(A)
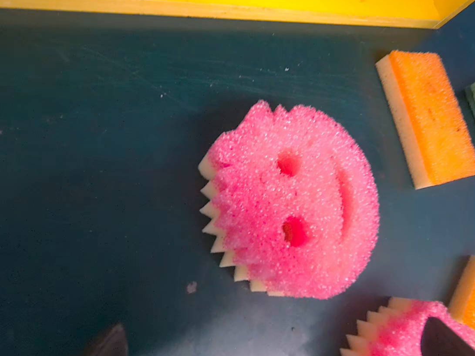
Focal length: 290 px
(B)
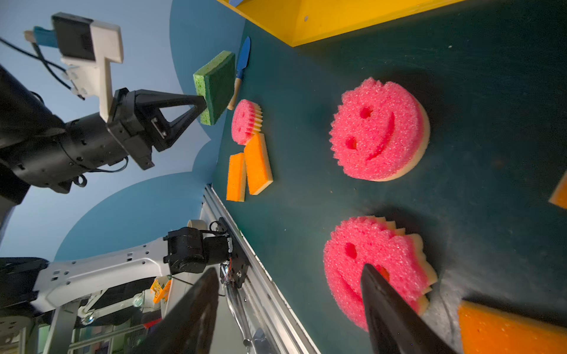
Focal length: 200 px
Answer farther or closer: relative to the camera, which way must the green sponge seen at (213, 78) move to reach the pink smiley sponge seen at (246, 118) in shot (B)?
farther
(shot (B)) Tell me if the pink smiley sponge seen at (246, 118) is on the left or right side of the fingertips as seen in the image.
left
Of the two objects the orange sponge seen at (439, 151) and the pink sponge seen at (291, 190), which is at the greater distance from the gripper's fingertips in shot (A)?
the orange sponge
